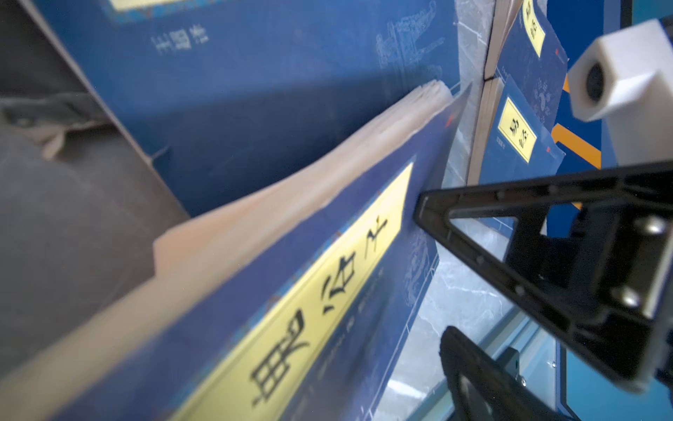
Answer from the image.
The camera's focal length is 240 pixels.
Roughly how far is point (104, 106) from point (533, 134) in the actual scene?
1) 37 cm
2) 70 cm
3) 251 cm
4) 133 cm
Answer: 1)
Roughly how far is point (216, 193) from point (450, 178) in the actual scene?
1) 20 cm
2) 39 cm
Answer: 1)
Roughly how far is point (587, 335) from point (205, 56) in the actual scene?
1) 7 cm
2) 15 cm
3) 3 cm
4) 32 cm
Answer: 2)
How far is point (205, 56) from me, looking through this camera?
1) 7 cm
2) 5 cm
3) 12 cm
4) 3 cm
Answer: 1)
